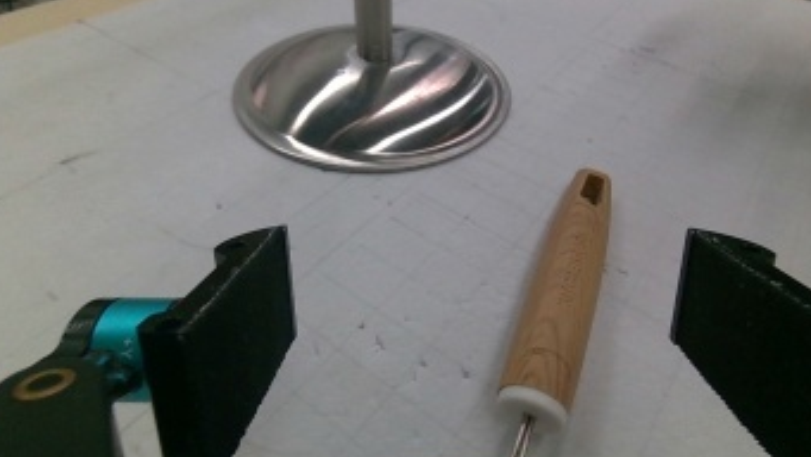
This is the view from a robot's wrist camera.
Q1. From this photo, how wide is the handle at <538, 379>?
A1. It measures about 0.9 in.

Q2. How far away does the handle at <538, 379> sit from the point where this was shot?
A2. That's 5.7 in.

